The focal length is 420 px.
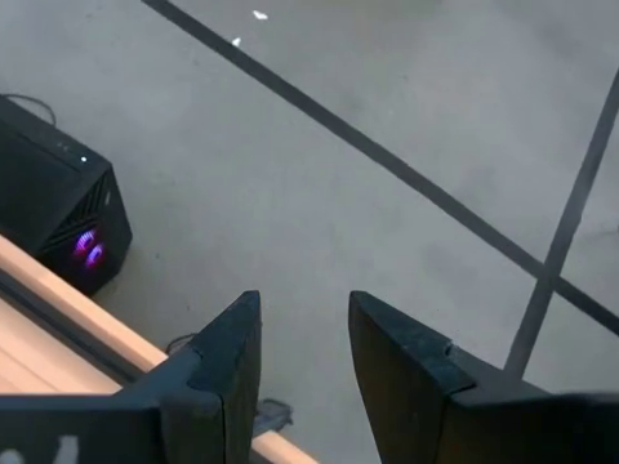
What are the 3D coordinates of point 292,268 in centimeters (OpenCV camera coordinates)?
(-5.8, 11.6, 133.1)

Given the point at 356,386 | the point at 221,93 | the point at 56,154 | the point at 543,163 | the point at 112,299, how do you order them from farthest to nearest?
the point at 543,163
the point at 221,93
the point at 356,386
the point at 112,299
the point at 56,154

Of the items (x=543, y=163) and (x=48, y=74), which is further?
(x=543, y=163)

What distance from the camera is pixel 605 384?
59.94 inches

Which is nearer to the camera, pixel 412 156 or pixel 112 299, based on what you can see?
pixel 112 299

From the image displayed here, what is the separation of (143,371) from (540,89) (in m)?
2.092

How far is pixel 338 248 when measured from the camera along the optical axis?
1398 millimetres

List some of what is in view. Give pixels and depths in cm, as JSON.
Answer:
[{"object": "floor", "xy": [306, 355], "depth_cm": 125.7}, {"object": "purple light", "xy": [87, 241], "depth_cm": 85.8}]

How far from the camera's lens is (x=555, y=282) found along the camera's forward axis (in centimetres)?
160.6

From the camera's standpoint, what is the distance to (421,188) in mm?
1573

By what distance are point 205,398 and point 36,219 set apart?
81.0cm

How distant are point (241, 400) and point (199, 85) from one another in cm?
152.7

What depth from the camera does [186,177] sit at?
4.348 feet

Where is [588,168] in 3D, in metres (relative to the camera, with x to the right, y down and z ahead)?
(1.157, -0.266, 1.854)

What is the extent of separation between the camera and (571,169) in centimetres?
182.5

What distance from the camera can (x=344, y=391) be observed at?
1.257 meters

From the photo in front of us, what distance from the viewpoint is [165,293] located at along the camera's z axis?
1191 millimetres

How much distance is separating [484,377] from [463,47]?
210.4 centimetres
